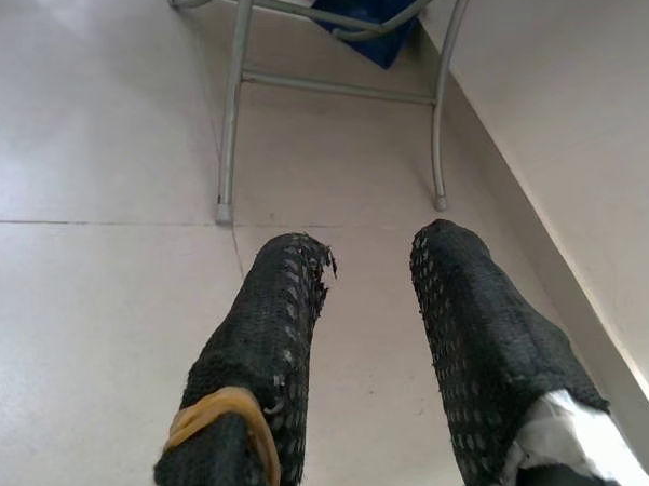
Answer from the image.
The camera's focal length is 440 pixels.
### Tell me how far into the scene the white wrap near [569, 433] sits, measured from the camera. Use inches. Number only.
2.7

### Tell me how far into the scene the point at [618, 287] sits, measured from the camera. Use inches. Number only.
35.3

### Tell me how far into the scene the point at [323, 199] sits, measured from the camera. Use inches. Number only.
33.2

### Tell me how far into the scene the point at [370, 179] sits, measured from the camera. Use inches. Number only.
36.5

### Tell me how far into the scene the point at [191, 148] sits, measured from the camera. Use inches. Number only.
31.2

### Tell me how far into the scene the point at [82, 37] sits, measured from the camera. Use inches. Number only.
32.3

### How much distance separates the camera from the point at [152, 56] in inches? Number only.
33.8

